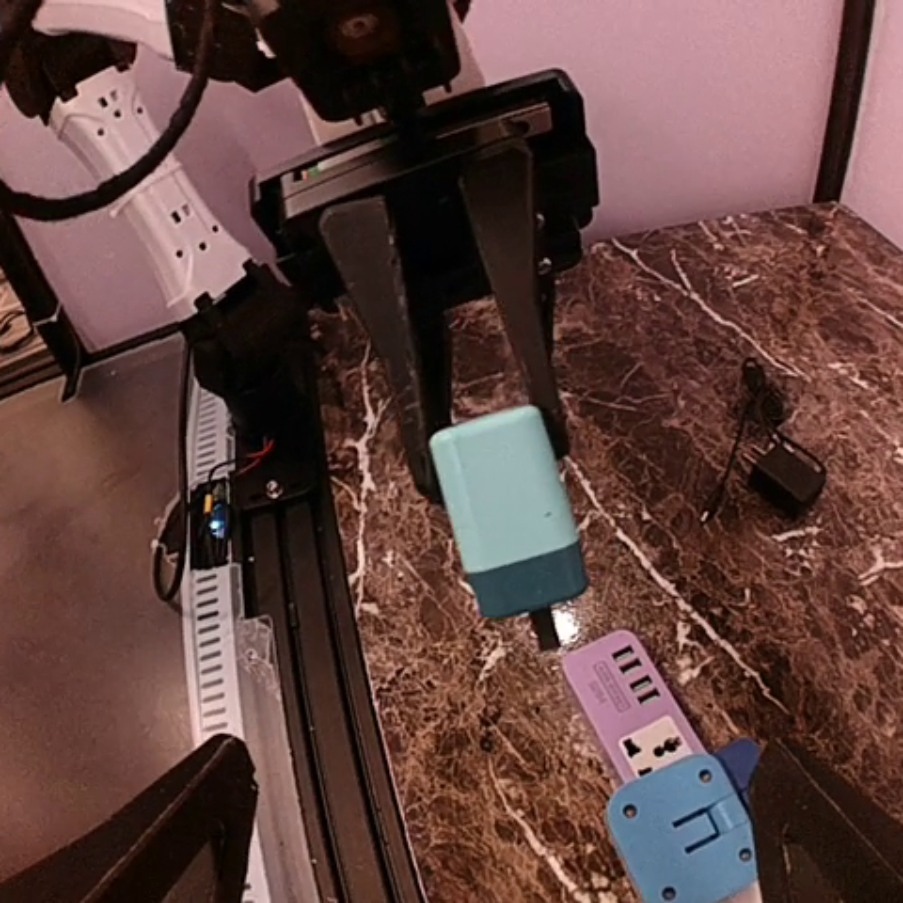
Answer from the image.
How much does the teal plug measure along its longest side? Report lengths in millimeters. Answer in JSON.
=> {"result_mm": 45}
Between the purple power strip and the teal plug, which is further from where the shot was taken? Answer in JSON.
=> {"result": "purple power strip"}
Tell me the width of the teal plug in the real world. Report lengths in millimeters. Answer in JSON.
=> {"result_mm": 25}
